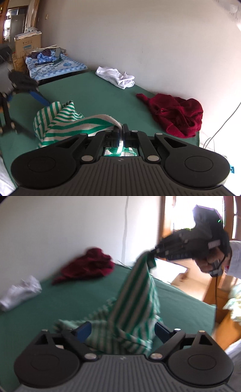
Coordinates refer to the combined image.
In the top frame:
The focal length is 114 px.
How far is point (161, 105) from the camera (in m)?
0.54
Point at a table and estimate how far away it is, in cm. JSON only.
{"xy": [90, 93], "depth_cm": 54.9}
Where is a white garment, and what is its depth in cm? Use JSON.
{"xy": [117, 77], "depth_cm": 69.0}
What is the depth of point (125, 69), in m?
0.76
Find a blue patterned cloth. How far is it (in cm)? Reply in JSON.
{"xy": [52, 66], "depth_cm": 75.6}
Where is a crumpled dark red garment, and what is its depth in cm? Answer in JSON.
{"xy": [176, 114], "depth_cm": 46.2}
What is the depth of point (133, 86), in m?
0.72
